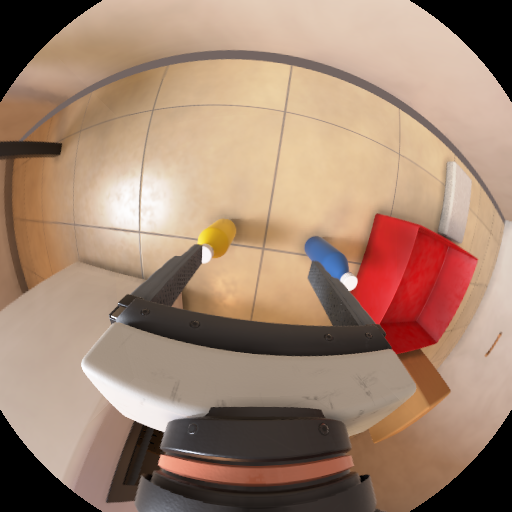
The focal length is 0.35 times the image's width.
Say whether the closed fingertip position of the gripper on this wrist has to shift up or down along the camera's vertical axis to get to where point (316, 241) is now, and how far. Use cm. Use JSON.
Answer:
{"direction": "up", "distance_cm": 4.6}

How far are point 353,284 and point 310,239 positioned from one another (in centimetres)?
22.5

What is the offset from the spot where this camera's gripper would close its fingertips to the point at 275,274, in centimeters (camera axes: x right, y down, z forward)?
(6.0, 5.1, 35.2)

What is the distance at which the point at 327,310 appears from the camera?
146mm

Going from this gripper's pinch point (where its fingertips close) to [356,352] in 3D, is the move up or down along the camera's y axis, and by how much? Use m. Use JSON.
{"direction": "down", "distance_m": 0.034}

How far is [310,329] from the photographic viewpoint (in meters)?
0.07

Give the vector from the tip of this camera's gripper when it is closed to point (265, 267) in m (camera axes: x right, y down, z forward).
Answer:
(0.028, 0.028, 0.344)

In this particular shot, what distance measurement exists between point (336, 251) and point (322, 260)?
0.04 meters

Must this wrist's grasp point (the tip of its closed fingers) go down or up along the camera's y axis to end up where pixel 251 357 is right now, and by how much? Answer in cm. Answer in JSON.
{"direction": "down", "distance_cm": 2.8}

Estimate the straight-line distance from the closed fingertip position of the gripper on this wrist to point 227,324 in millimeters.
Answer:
139

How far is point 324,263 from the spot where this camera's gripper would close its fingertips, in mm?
219

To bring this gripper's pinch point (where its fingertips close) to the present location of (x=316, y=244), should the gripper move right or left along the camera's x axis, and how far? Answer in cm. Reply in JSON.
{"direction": "right", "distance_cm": 15.7}

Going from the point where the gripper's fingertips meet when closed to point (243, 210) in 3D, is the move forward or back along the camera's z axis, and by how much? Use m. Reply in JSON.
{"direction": "forward", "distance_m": 0.287}

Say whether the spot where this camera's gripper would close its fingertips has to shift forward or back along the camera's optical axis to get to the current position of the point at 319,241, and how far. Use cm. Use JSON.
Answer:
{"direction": "forward", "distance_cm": 25.0}

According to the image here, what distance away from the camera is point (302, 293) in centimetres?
58.4

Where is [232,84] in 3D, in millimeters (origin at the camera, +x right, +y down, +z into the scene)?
(-70, -512, 360)

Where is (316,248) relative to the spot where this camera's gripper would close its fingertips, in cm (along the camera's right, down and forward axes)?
(15.1, -2.6, 22.6)

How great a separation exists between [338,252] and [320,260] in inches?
1.77

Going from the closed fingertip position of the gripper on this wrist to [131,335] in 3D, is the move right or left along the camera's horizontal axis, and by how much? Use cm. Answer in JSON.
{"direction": "left", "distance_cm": 4.8}

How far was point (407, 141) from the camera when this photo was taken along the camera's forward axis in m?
0.39
